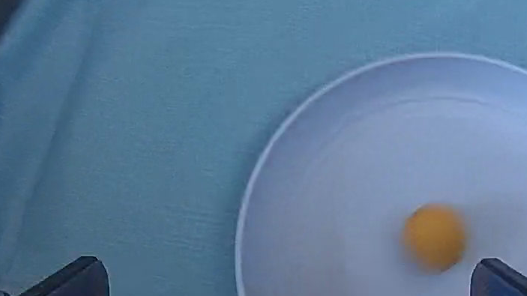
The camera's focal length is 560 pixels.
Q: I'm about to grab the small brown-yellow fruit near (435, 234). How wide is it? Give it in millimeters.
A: 28 mm
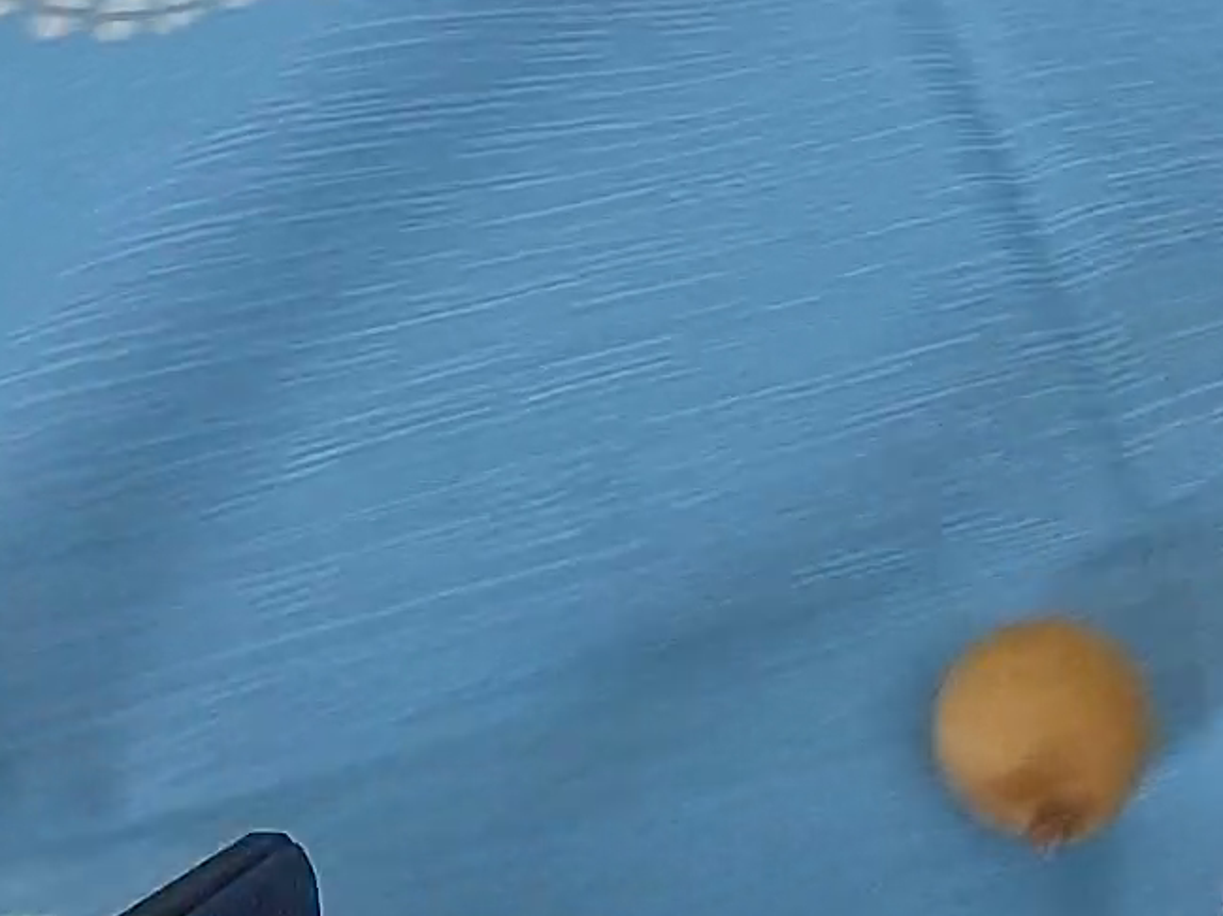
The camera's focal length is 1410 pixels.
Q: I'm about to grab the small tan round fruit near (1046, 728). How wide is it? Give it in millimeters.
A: 26 mm
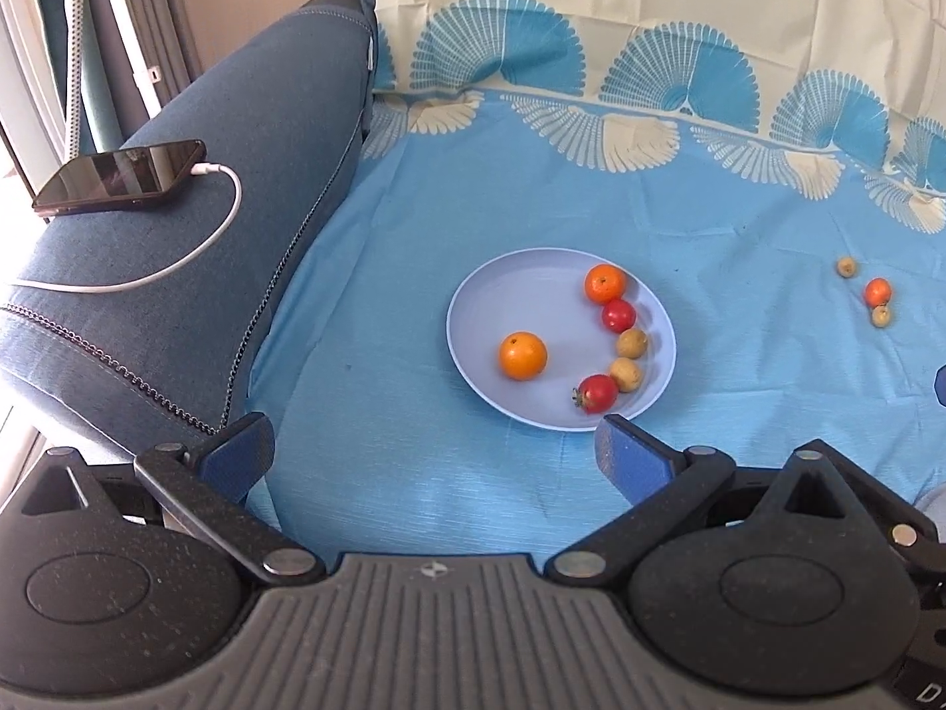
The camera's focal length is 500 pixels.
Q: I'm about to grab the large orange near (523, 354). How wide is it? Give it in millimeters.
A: 37 mm
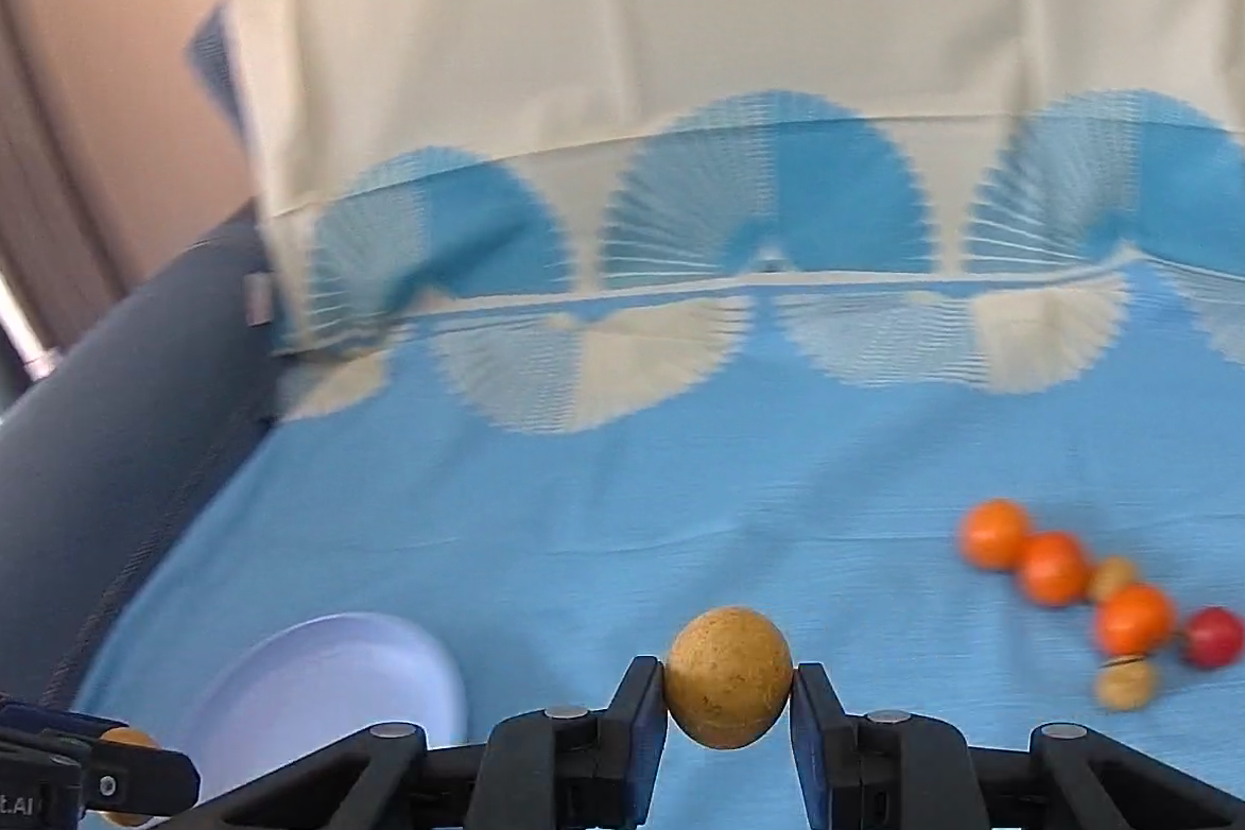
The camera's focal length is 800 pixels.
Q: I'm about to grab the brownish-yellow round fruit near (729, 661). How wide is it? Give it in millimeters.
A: 21 mm
